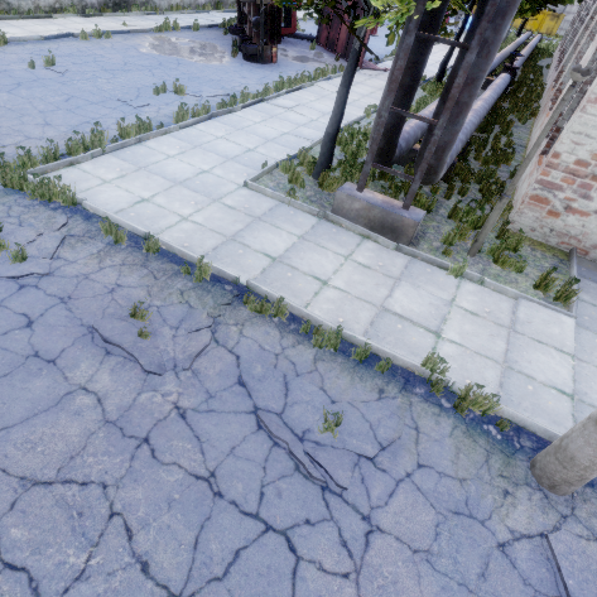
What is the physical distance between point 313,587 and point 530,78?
106 feet

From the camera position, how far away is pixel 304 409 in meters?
4.85

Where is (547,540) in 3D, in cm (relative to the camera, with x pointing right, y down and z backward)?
(254, 252, -420)

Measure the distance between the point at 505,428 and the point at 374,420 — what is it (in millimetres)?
1717

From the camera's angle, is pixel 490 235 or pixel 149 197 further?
pixel 490 235

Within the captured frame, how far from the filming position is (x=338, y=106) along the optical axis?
937 centimetres

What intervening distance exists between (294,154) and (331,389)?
7.57m

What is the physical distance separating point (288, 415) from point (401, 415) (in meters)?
1.48

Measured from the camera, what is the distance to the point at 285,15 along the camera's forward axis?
24660mm

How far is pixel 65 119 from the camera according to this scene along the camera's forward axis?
10.2m

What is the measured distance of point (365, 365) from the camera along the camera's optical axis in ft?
18.7

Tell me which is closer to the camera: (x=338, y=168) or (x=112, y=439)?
(x=112, y=439)

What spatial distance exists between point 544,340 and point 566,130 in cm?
476

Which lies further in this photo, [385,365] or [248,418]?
[385,365]

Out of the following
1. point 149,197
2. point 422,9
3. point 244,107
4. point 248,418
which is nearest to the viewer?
point 248,418

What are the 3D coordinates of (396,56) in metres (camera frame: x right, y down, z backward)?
(1.69, -4.24, -7.77)

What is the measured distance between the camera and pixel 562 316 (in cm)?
757

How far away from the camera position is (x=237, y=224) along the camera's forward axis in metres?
7.95

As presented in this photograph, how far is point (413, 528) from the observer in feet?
13.2

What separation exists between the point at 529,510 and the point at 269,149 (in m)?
9.83

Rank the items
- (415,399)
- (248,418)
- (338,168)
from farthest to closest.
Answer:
(338,168), (415,399), (248,418)

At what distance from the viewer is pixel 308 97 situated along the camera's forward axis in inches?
630

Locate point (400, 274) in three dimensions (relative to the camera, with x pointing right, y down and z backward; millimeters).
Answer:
(1846, -399, -7727)
